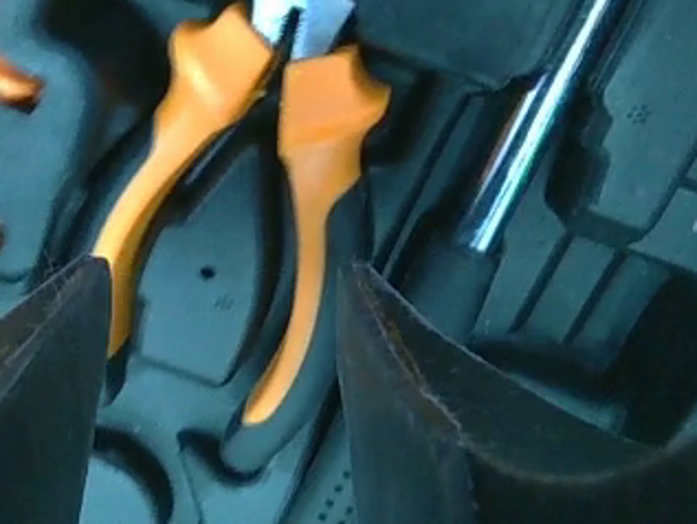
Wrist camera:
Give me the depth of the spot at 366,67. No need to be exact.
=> 6in
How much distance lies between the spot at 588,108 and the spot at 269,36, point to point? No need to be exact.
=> 2in
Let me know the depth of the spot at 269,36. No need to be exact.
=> 6in
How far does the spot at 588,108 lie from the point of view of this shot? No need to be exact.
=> 6in
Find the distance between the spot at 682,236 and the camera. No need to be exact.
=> 6in
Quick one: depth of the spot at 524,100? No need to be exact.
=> 6in
